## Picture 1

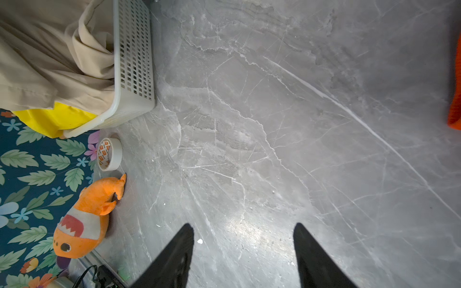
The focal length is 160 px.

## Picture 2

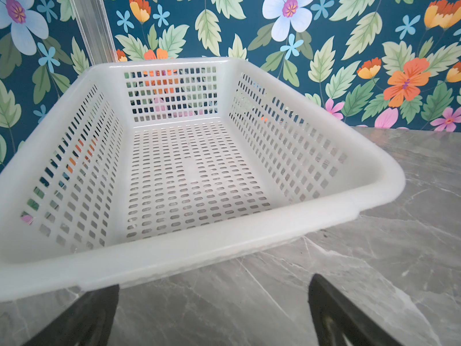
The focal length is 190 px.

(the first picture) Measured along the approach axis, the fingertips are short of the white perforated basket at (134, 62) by 33.2 cm.
